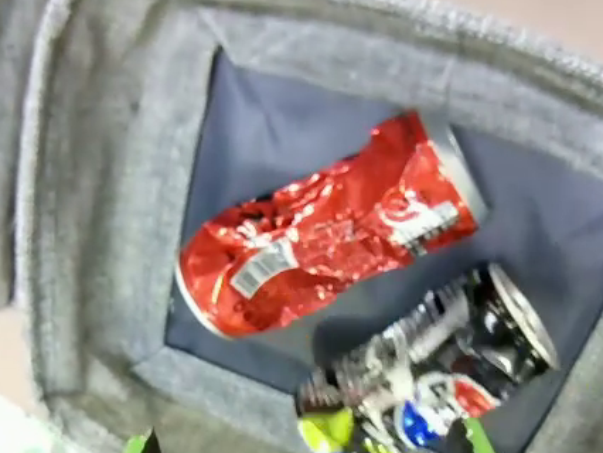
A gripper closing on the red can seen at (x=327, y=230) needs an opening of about 47 millimeters.
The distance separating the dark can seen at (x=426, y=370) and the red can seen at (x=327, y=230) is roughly 68 millimeters.
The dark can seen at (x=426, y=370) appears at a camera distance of 200 millimeters.
